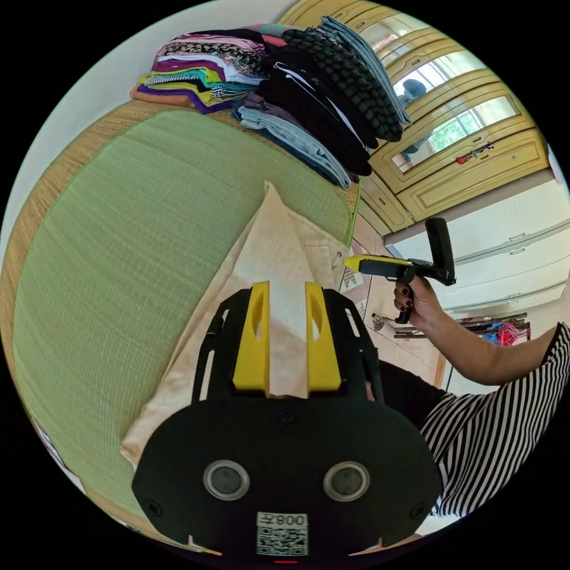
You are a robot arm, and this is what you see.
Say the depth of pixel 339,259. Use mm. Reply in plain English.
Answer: Pixel 339,259 appears at a camera distance of 394 millimeters.
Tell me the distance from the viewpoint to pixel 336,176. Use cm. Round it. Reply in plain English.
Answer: The camera sees pixel 336,176 at a depth of 45 centimeters.
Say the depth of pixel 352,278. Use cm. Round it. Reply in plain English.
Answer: The estimated depth of pixel 352,278 from the camera is 132 centimeters.
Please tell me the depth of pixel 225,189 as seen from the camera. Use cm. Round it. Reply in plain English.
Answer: Pixel 225,189 lies at roughly 30 centimeters from the camera.
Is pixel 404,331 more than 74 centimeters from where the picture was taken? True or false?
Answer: True.
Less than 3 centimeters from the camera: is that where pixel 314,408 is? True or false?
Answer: False.
